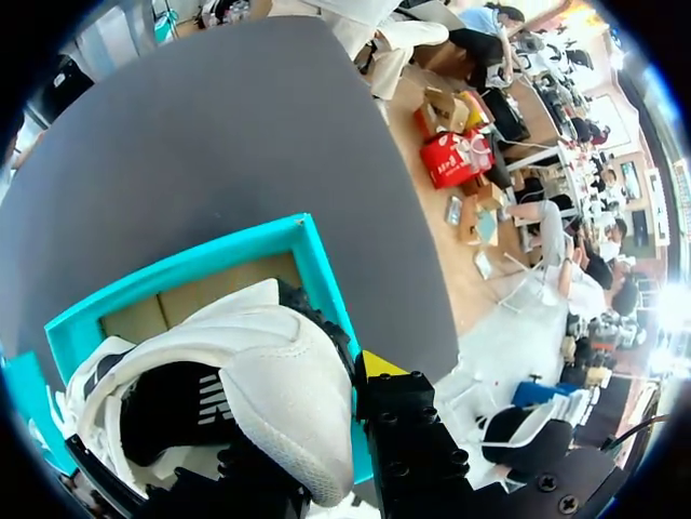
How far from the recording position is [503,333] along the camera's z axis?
1.524 metres

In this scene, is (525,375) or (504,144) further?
(525,375)

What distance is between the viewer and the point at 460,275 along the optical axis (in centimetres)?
136.6

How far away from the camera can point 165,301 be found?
0.245 metres

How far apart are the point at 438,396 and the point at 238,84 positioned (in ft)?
5.891

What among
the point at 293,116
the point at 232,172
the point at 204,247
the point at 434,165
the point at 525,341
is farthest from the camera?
the point at 525,341

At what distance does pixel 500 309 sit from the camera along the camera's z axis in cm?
151.0

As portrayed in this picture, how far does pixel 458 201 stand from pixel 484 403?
67.45 inches

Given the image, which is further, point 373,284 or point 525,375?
point 525,375

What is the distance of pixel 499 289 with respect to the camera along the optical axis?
1.512m

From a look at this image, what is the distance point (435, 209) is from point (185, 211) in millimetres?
1359

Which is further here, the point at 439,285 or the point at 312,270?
the point at 439,285

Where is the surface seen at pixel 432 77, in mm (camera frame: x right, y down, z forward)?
(829, -1753, 1484)

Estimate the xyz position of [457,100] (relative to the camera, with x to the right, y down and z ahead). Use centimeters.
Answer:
(70.3, -101.9, 101.5)

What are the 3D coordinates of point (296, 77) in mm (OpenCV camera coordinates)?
(-92, -361, 325)

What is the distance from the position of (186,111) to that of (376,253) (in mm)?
421

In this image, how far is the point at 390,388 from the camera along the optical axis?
0.267 feet

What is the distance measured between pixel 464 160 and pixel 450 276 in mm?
711

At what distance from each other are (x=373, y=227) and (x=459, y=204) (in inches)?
51.52

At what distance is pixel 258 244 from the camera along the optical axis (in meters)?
0.198

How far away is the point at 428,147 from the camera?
4.031 feet

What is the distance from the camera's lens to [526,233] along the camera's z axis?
5.314 feet

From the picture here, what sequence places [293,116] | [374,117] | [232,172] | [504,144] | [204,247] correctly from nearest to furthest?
[204,247] → [232,172] → [293,116] → [374,117] → [504,144]
